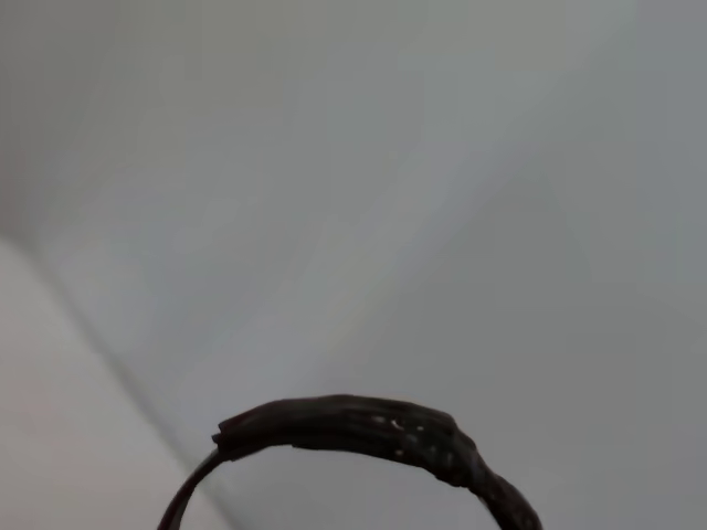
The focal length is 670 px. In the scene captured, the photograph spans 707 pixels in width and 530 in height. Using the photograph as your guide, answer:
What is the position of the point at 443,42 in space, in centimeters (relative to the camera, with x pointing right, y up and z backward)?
(6.5, 17.7, -52.9)

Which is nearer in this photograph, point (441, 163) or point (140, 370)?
point (441, 163)

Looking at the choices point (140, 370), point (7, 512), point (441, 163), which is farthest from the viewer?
point (140, 370)

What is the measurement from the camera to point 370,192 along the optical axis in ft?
1.739

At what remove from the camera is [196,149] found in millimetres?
629

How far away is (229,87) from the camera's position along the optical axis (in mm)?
628

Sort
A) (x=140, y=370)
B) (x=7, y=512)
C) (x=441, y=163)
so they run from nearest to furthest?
(x=7, y=512), (x=441, y=163), (x=140, y=370)

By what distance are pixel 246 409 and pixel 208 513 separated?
0.082 m

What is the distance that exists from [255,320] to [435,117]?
8.63 inches

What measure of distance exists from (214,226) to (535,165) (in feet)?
0.937

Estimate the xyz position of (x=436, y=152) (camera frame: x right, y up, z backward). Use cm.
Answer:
(5.8, 8.7, -51.0)

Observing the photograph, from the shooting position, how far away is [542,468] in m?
0.421

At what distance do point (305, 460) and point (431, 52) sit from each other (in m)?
0.332

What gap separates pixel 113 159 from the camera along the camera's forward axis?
67.9cm

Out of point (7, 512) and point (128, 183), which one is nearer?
point (7, 512)

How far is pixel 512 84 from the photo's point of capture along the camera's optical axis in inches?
19.41

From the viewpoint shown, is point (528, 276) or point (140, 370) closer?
point (528, 276)

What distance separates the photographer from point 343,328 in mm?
514

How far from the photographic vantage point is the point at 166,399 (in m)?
0.578

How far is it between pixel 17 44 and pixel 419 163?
1.798 ft

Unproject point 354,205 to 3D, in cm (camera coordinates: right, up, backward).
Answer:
(-0.6, 4.9, -53.4)

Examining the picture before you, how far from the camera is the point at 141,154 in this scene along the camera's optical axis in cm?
66.1

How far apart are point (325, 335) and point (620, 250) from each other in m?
0.223
